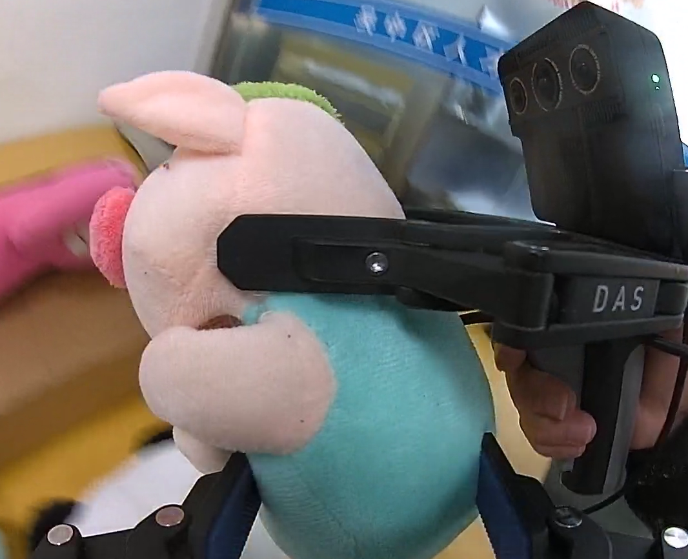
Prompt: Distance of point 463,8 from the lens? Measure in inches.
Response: I'd say 23.7 in.

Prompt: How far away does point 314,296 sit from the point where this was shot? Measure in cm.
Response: Its depth is about 9.5 cm.

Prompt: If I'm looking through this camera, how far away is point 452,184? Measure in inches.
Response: Approximately 29.0 in.

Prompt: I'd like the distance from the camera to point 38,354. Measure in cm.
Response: 30.8 cm, roughly.

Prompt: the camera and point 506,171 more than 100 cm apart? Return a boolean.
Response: false

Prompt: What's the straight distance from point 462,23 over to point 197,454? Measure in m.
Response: I'd say 0.774 m.

